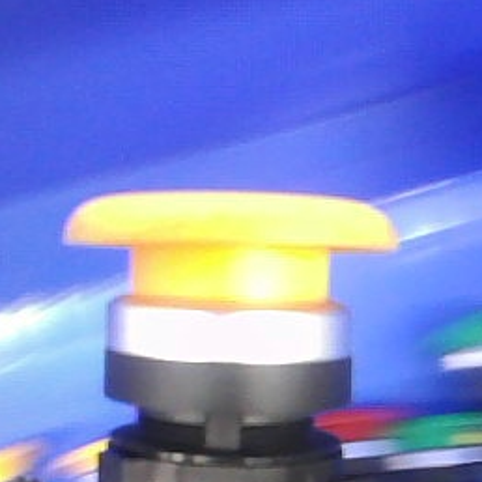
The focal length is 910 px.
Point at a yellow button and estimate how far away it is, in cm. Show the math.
Position in the image: (249, 249)
Edges: (231, 193), (231, 303)
Apparent span = 303 - 193 = 110 px
True span ≈ 1.2 cm
Distance = focal length * true span / apparent span = 910 * 1.2 / 110 = 9.9 cm
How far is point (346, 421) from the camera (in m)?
0.318
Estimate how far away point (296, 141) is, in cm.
38.7
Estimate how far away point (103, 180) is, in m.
0.382
